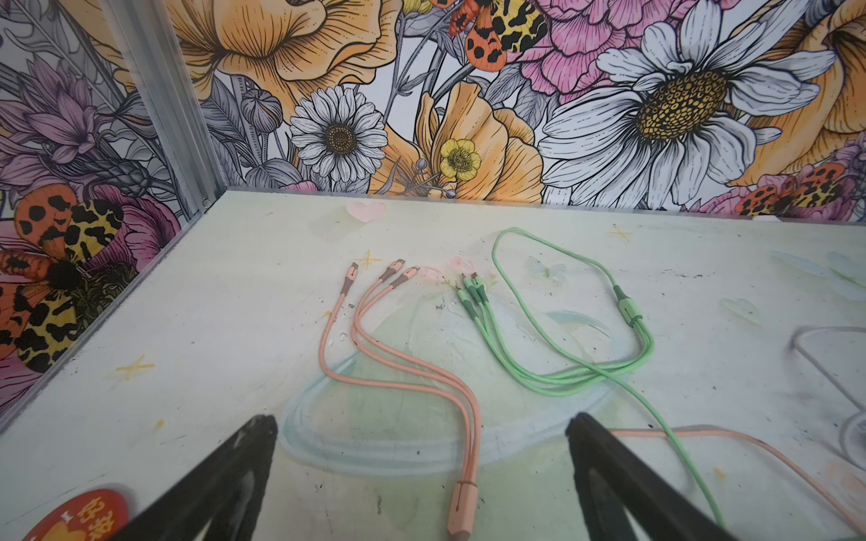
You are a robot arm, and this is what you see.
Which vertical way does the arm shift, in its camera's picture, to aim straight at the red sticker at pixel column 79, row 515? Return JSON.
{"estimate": "down"}
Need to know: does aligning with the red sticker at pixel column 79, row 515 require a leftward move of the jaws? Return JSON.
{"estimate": true}
